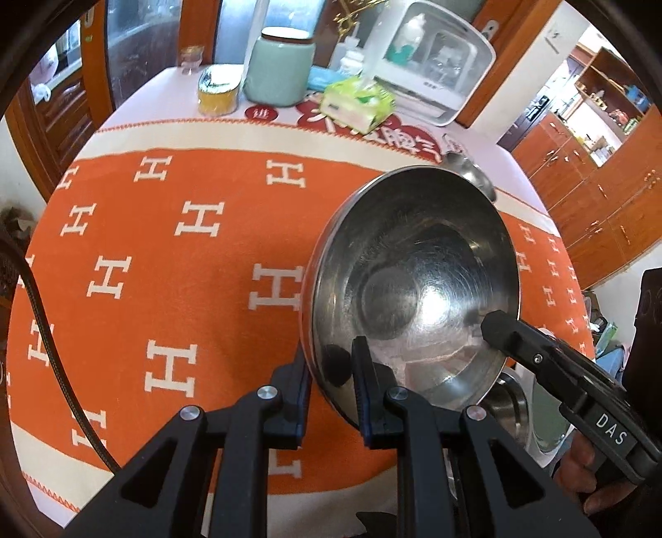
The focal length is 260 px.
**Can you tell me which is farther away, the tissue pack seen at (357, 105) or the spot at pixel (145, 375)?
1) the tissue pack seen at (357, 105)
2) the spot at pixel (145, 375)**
1

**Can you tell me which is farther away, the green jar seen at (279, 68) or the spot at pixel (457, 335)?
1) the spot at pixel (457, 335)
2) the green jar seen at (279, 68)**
2

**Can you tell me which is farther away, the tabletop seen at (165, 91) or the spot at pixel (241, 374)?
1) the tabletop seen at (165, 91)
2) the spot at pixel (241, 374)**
1

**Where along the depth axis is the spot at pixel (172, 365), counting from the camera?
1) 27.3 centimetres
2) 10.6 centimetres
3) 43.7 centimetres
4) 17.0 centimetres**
4

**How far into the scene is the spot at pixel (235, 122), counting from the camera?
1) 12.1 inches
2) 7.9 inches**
1

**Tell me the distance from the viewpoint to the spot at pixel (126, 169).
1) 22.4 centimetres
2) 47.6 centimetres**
1

